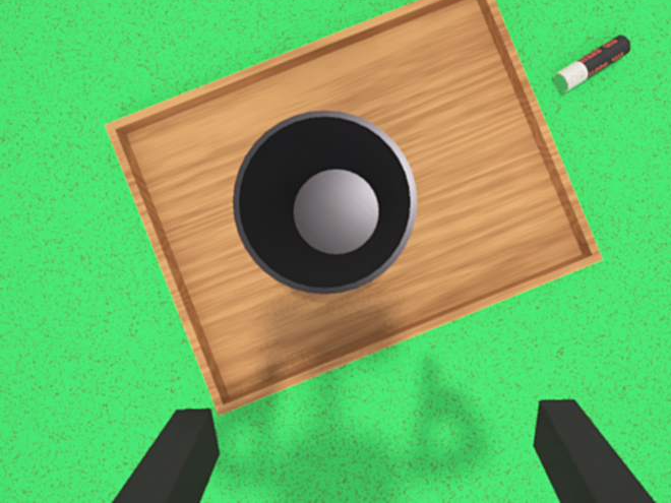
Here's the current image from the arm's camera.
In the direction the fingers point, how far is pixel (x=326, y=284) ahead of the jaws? Pixel (x=326, y=284): 102 mm.
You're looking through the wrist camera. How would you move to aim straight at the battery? 147 mm to the right and 98 mm up to line up with the battery.
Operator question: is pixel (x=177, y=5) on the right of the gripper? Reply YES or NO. NO.
